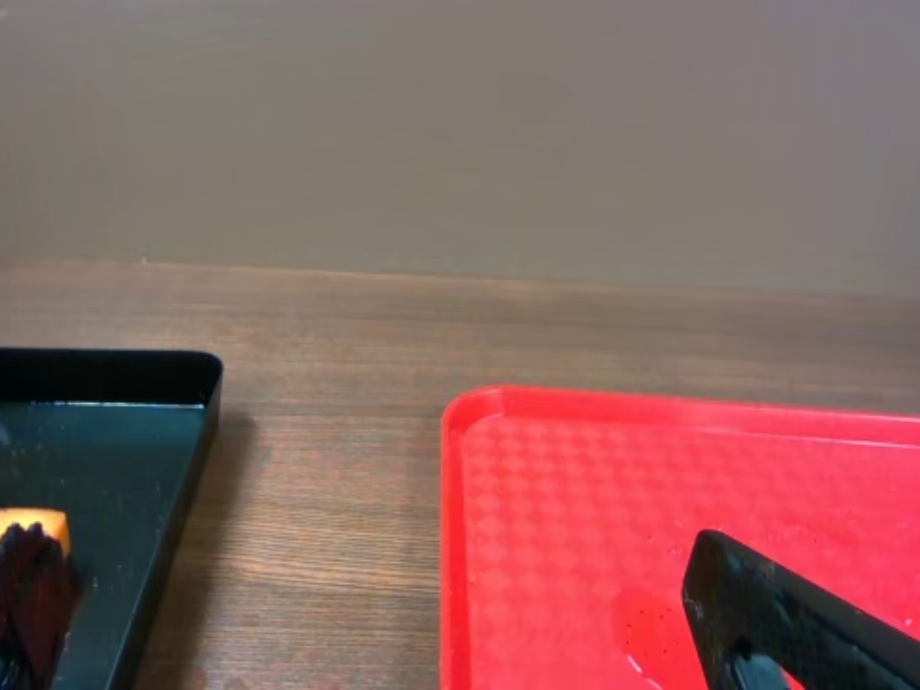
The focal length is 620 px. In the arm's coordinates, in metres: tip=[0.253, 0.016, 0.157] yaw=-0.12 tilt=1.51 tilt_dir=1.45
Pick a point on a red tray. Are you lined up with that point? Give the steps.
Red tray: pixel (683, 460)
Where the gripper would land if it went straight down: below the image
Offset right in the image ≈ 0.193 m
Offset up in the image ≈ 0.230 m
Image right, in the arm's axes = (cos(yaw), sin(yaw)) = (cos(-0.12), sin(-0.12)) = (0.993, -0.120)
Image up, in the arm's axes = (-sin(yaw), cos(yaw)) = (0.120, 0.993)
Move = offset right × image right + offset up × image up = 0.193 × (0.993, -0.120) + 0.230 × (0.120, 0.993) = (0.219, 0.205) m
New position = tip + move = (0.253, 0.016) + (0.219, 0.205) = (0.472, 0.221) m
Length of the move = √(0.219² + 0.205²) = 0.300 m
Lined up (within 0.02 m)? 0.300 ≥ 0.02, so no
